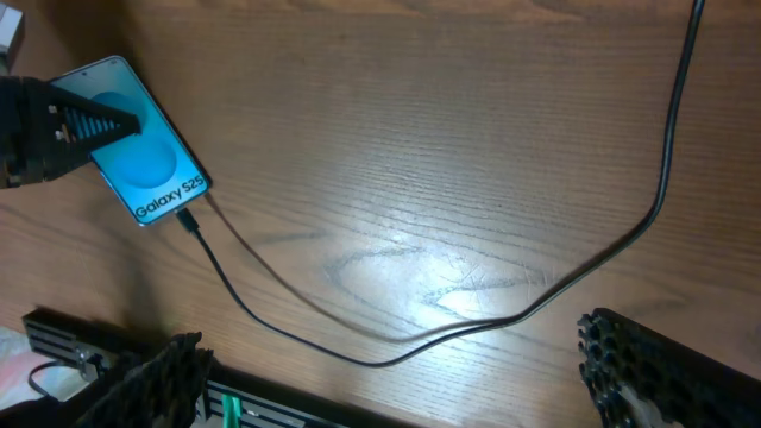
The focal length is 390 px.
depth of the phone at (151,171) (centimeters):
34.8
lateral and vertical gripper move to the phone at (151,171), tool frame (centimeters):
left: 20.6 / down: 4.0
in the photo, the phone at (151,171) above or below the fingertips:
above
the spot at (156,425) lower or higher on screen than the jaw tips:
lower
